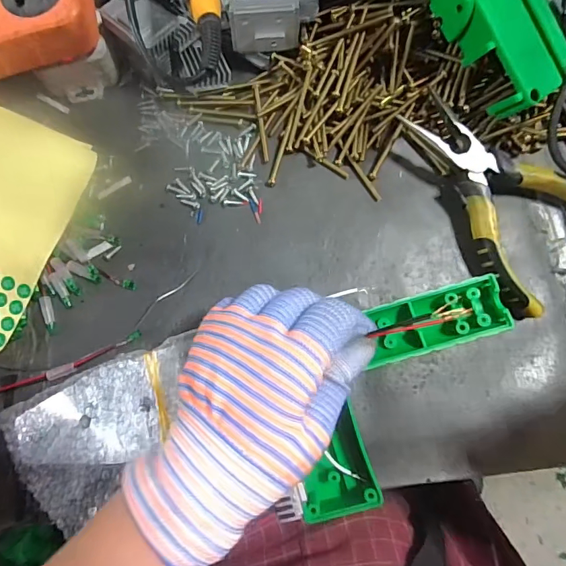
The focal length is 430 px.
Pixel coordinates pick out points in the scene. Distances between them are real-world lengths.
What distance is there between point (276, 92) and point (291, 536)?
33.6 centimetres

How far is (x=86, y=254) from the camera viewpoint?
11.16 inches

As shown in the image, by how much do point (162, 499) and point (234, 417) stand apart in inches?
1.89

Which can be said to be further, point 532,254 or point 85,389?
point 532,254

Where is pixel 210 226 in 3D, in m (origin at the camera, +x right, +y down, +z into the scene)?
(-0.052, -0.040, 0.296)

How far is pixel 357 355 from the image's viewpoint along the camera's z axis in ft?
0.725

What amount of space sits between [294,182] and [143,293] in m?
0.131

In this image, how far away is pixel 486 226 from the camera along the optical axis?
28.3cm

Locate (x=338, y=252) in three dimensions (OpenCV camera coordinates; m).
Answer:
(0.037, -0.022, 0.296)

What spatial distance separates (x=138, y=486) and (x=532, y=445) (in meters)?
0.236

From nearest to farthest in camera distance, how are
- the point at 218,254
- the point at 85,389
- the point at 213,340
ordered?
the point at 213,340
the point at 85,389
the point at 218,254

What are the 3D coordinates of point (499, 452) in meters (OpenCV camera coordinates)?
(0.132, 0.104, 0.280)

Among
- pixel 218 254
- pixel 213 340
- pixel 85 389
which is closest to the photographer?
pixel 213 340

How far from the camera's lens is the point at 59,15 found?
24.5 centimetres

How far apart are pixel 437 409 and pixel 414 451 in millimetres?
31

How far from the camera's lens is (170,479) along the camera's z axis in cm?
19.2

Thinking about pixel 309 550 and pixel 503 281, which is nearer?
pixel 503 281

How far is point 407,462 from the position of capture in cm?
27.8

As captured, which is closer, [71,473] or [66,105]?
[71,473]

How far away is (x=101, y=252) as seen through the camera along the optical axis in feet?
0.946

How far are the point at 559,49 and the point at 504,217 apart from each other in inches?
4.08

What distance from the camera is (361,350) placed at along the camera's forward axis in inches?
8.73

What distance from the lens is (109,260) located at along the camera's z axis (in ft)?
0.947
